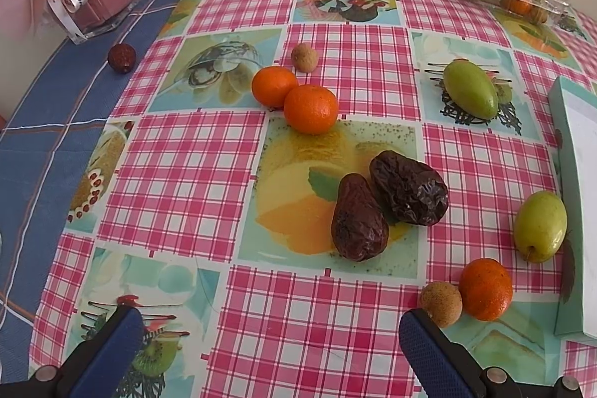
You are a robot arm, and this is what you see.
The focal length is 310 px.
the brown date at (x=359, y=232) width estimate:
3.0 centimetres.
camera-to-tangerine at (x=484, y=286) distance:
13.3 centimetres.
